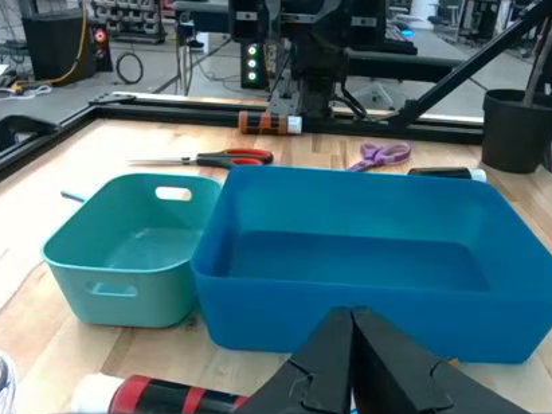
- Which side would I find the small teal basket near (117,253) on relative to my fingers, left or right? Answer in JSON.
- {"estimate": "left"}
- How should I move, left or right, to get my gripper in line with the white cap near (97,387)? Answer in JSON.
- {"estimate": "left"}
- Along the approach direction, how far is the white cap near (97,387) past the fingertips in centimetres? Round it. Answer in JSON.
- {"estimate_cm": 10}
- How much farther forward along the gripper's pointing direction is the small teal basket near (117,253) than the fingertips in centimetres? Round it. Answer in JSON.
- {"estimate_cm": 26}
